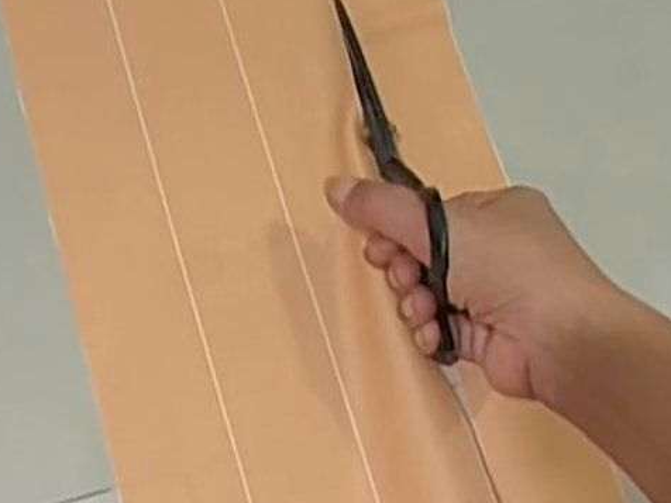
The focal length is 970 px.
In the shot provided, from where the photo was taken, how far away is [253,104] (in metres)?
0.527

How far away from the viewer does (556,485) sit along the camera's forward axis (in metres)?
0.473

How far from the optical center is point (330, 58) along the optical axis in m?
0.531

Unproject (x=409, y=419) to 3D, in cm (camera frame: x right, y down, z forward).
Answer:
(3.5, 8.1, 46.5)

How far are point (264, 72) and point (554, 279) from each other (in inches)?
8.51

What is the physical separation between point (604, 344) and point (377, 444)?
138 millimetres

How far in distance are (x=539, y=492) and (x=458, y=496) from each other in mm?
49

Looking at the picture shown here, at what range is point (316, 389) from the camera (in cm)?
48.1

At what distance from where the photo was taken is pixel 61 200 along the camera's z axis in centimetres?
50.3

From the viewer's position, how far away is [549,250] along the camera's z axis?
41.1 cm

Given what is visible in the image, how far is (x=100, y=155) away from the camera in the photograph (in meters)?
0.512

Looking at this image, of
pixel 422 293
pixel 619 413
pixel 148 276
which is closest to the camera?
pixel 619 413

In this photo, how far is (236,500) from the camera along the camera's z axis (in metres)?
0.463

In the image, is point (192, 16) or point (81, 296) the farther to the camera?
point (192, 16)

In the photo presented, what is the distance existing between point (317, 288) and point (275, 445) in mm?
83

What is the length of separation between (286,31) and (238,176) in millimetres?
87

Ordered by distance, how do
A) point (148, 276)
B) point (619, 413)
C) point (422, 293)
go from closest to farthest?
point (619, 413) → point (422, 293) → point (148, 276)

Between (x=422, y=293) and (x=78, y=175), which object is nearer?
(x=422, y=293)

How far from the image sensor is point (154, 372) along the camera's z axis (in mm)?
478

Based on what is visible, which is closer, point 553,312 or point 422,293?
point 553,312

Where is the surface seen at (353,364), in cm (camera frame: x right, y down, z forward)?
(0.9, 5.6, 48.3)

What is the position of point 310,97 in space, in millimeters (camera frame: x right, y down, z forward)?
(-14, -82, 527)

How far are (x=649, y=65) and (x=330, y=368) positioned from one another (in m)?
0.277
